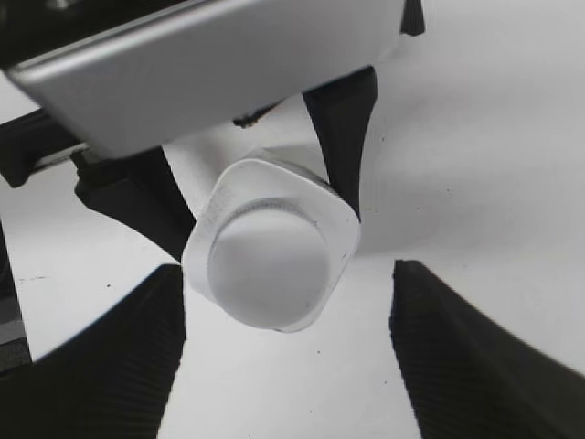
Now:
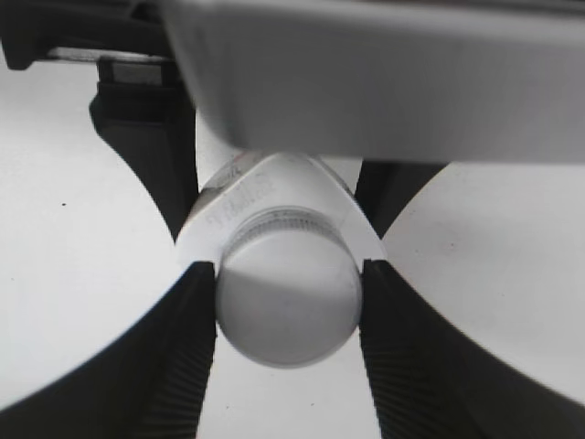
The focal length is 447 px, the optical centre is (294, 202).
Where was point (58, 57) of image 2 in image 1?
[45, 165]
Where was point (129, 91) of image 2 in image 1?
[100, 167]
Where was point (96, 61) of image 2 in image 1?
[70, 157]
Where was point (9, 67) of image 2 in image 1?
[12, 186]
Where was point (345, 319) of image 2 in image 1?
[310, 266]
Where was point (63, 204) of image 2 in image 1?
[108, 285]
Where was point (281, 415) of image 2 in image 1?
[359, 400]
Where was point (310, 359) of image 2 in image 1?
[299, 309]
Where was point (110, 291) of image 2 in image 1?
hidden
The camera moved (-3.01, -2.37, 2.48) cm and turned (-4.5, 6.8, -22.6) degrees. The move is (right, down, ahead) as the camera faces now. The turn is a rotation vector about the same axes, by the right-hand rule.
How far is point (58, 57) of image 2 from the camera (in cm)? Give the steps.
Match in image 1: (45, 165)
Lens distortion: small
Without the rotation = (45, 165) rotated by (4.5, -6.8, 22.6) degrees = (11, 13)
Parallax in x = 11 - 58 = -47 px
Pixels from centre = 11 - 294 = -283 px
Depth = (focal length · move right - pixels from centre · move ahead) / parallax = (447 · (-3.01) - (-283) · 2.48) / (-47) = (-1345.47 - (-701.84)) / (-47) = -643.63 / (-47) = 13.7 cm
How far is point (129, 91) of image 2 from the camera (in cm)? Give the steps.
Match in image 1: (100, 167)
Lens distortion: small
Without the rotation = (100, 167) rotated by (4.5, -6.8, 22.6) degrees = (69, 41)
Parallax in x = 69 - 129 = -60 px
Pixels from centre = 69 - 294 = -225 px
Depth = (focal length · move right - pixels from centre · move ahead) / parallax = (447 · (-3.01) - (-225) · 2.48) / (-60) = (-1345.47 - (-558)) / (-60) = -787.47 / (-60) = 13.1 cm
